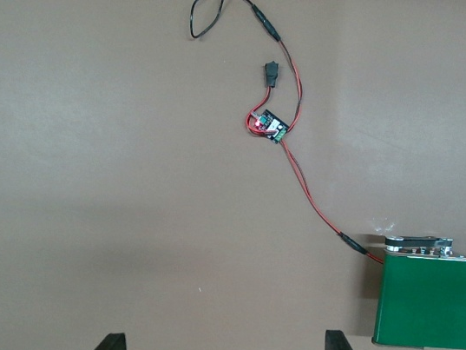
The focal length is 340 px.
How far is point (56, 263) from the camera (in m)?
0.590
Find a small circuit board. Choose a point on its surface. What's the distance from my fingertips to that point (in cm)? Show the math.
Where the fingertips would meet: pixel (228, 339), depth: about 16.4 cm
Small circuit board: pixel (268, 122), depth: about 55.0 cm
Forward = object depth - fingertip depth = 55.0 - 16.4 = 38.6 cm
Right of the fingertips: about 4.2 cm
Down from the fingertips: about -21.0 cm
Distance = sqrt(forward^2 + right^2 + down^2) = sqrt(38.6^2 + 4.2^2 + (-21.0)^2) = 44.1 cm
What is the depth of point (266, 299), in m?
0.603
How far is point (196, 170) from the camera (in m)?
0.570
